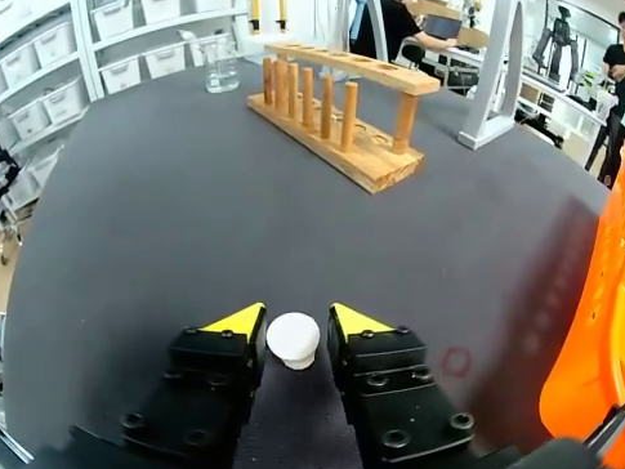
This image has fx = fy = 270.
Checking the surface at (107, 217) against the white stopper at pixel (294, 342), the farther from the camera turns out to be the surface at (107, 217).
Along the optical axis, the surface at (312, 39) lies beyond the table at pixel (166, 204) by 1960 mm.
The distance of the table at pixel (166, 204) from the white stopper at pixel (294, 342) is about 161 mm.
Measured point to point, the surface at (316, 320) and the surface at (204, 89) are 466 mm apart.
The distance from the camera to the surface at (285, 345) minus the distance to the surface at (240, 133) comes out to -180 mm.
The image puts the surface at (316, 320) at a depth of 136 mm.
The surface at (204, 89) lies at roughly 421 mm from the camera.
